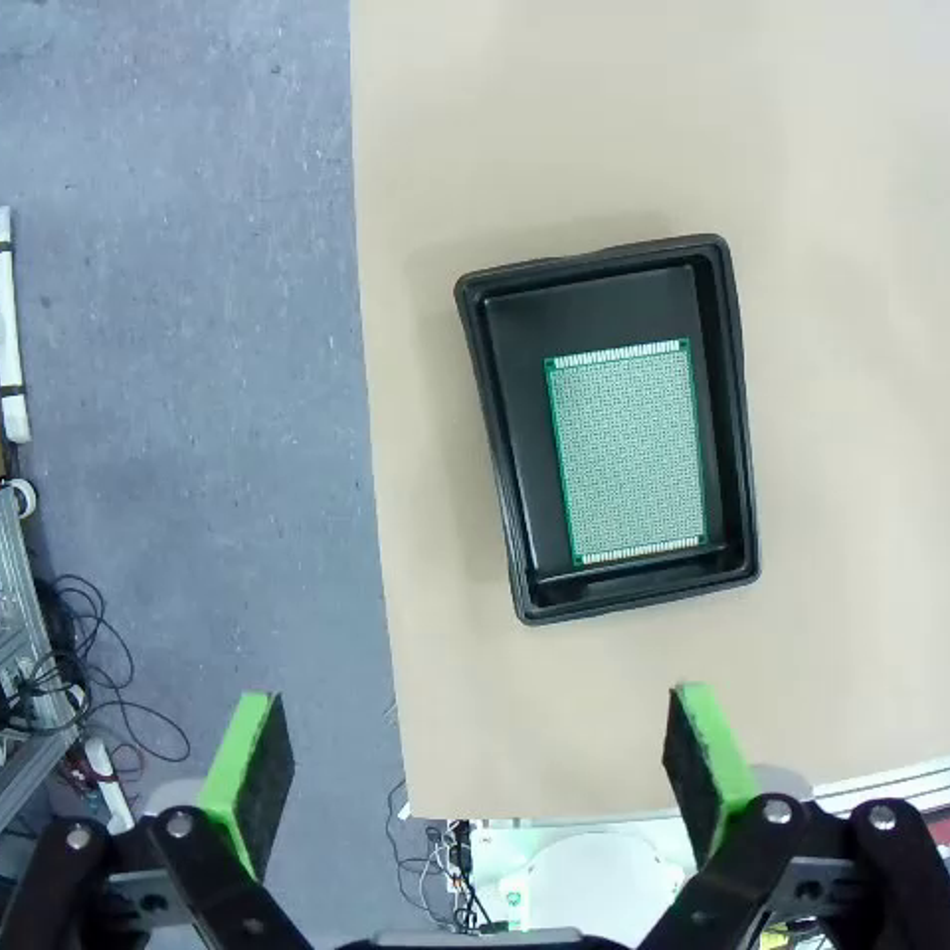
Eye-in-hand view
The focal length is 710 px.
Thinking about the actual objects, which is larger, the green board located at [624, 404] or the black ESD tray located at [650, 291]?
The black ESD tray.

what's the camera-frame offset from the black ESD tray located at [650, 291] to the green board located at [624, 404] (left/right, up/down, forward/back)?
11 mm left, 58 mm down, 20 mm forward.

